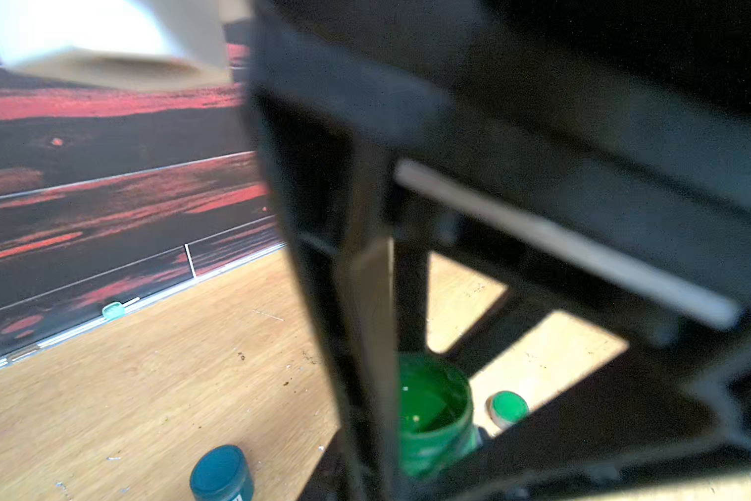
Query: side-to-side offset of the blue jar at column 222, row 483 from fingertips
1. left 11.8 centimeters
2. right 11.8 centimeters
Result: 1. left 11.8 centimeters
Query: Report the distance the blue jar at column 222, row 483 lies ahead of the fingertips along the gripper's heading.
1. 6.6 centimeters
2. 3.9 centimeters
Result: 1. 6.6 centimeters
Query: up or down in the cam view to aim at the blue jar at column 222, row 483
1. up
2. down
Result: 2. down
